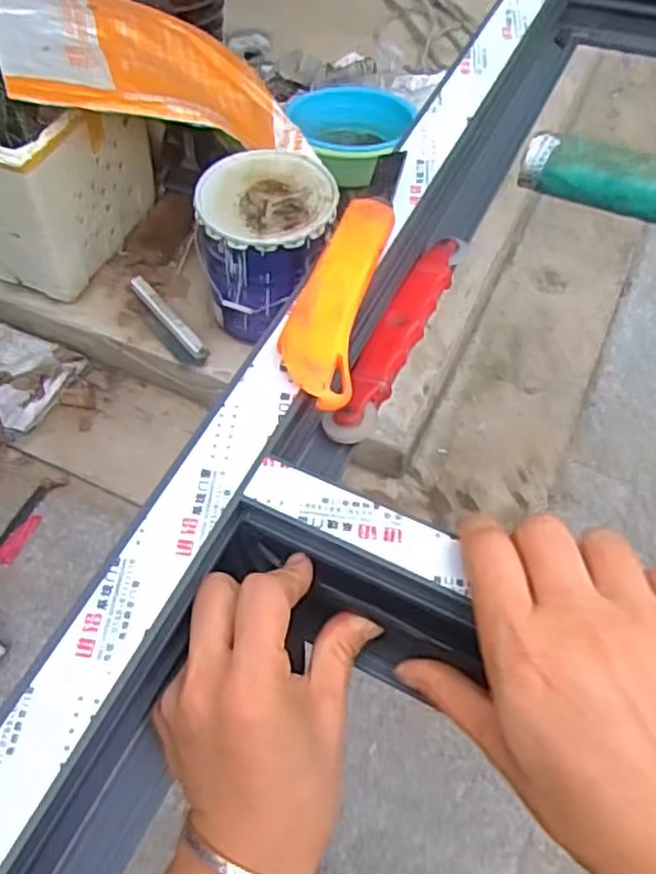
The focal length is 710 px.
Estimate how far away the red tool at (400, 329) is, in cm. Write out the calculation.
Edges: (451, 238), (337, 442)
Physical size parallel to the image plane ≈ 15.2 cm
Size in pixels = √((451 - 337)² + (442 - 238)²) = 234 px
Depth = focal length × physical size / size in pixels = 710 × 15.2 / 234 = 46.1 cm
